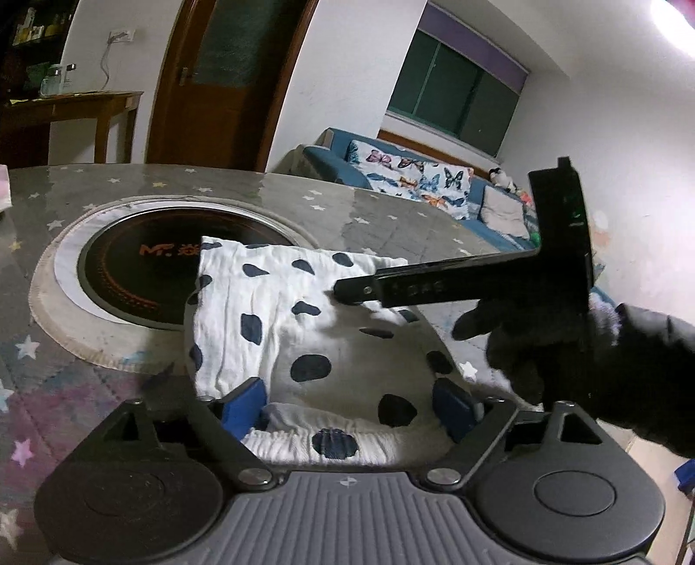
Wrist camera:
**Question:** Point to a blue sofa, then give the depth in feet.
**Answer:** column 339, row 167, 5.1 feet

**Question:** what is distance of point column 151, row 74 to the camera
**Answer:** 4.4 feet

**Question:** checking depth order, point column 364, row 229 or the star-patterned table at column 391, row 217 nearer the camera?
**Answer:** point column 364, row 229

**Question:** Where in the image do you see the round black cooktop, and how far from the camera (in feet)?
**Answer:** column 143, row 270, 0.8 feet

